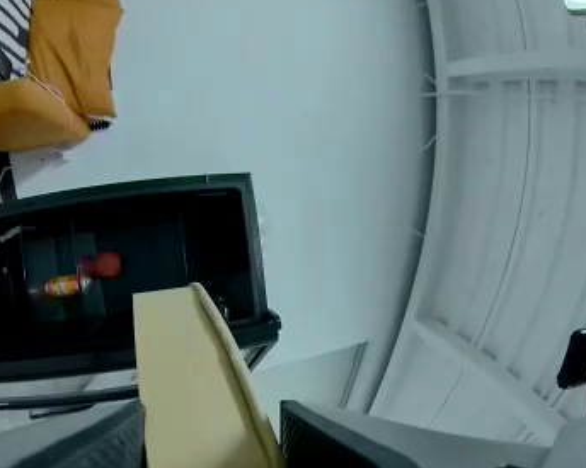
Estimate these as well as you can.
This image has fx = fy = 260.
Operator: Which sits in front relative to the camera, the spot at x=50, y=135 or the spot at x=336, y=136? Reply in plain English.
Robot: The spot at x=50, y=135 is in front.
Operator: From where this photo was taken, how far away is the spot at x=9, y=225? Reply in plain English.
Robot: Estimated at 36.8 centimeters.
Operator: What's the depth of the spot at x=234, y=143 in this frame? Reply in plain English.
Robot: It's about 128.3 centimeters away.
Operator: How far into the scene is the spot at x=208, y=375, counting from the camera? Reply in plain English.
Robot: The spot at x=208, y=375 sits about 8.6 centimeters away.
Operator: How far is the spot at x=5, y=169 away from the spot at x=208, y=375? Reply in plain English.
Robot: The distance is about 146.4 centimeters.
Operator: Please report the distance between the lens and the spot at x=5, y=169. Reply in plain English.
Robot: 72.6 centimeters.
